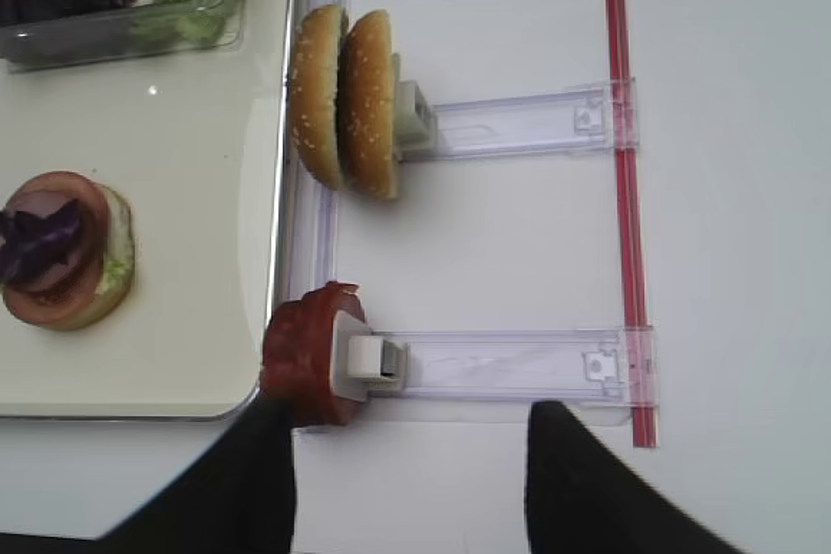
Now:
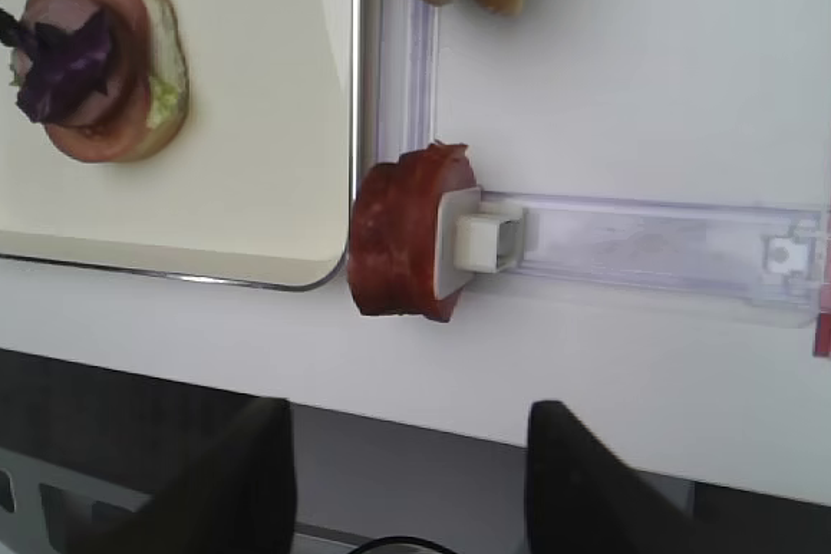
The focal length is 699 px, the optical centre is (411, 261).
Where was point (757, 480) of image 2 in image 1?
out of view
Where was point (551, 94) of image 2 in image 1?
[422, 259]
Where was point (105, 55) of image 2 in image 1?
[73, 230]
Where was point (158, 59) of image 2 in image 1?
[113, 243]
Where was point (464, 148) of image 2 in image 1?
[355, 288]
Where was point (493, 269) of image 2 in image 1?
[378, 376]
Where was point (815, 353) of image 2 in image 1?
[635, 445]
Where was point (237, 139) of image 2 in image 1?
[171, 306]
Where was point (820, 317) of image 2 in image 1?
[633, 413]
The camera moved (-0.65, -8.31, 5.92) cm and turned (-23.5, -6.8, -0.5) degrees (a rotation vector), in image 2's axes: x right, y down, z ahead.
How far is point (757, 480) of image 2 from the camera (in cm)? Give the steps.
Match in image 1: out of view, so can't triangulate
Estimated depth ≈ 27.4 cm
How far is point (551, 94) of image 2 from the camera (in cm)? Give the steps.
Match in image 1: (422, 259)
Lens distortion: small
Without the rotation = (422, 259) rotated by (23.5, 6.8, 0.5) degrees = (513, -47)
Shift in y = -47 − 94 = -141 px
Pixels from centre = -47 − 261 = -308 px
Depth = (focal length × move down − pixels from centre × move ahead) ÷ shift = (699 × (-8.31) − (-308) × 5.92) ÷ (-141) = (-5808.69 − (-1823.36)) ÷ (-141) = -3985.33 ÷ (-141) = 28.3 cm
